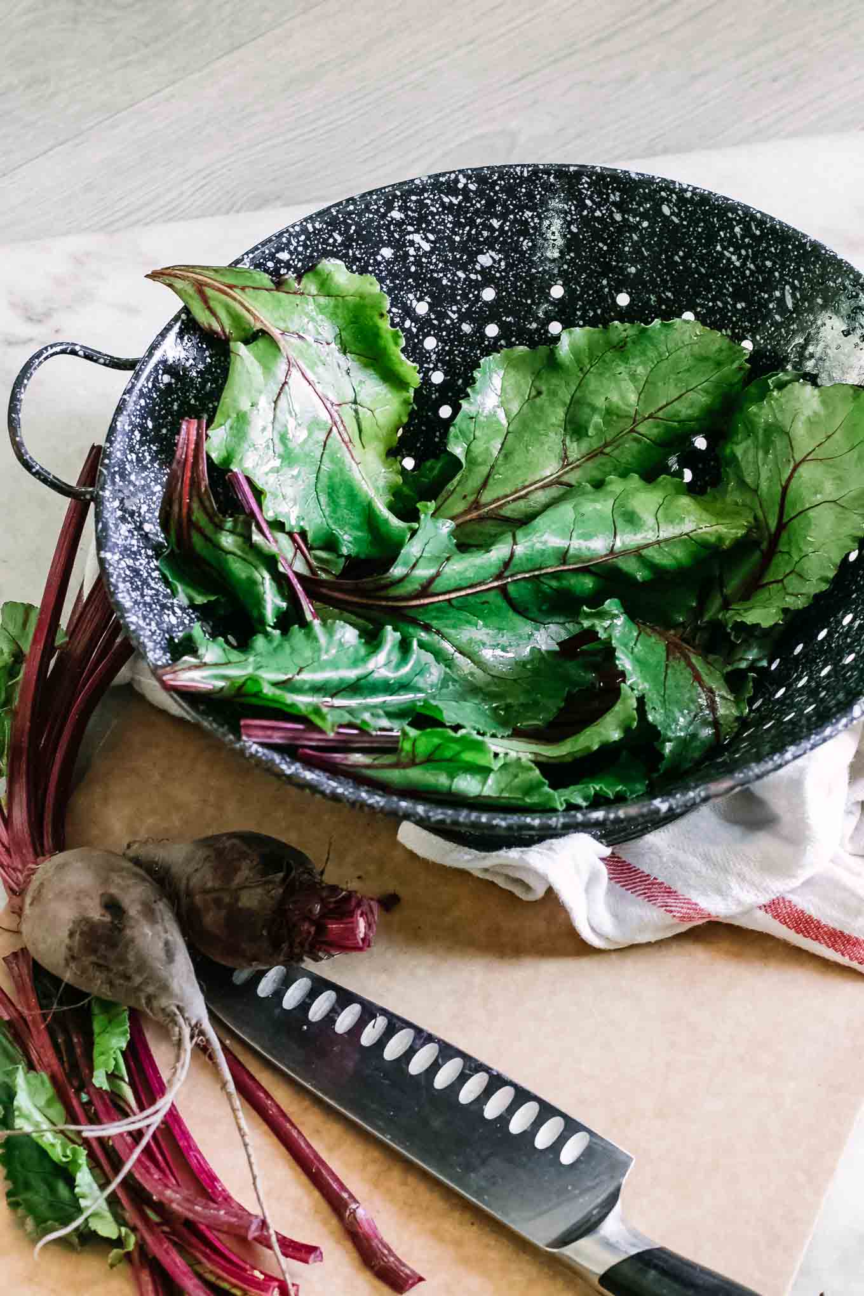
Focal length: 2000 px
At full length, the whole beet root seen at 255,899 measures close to 93 millimeters.
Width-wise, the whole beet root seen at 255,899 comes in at 48 millimeters.
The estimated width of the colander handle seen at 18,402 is 50 millimeters.
